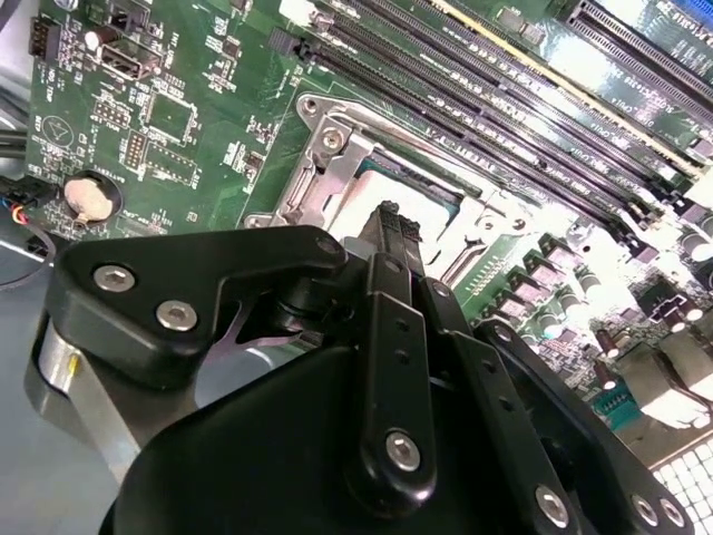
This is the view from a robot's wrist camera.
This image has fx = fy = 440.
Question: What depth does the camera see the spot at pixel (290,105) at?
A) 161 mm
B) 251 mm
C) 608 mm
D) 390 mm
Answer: A

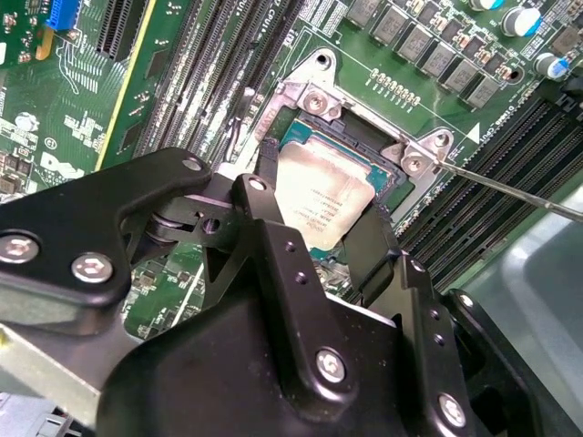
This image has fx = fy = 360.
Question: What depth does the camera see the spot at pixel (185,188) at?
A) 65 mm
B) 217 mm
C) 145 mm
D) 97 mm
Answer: D

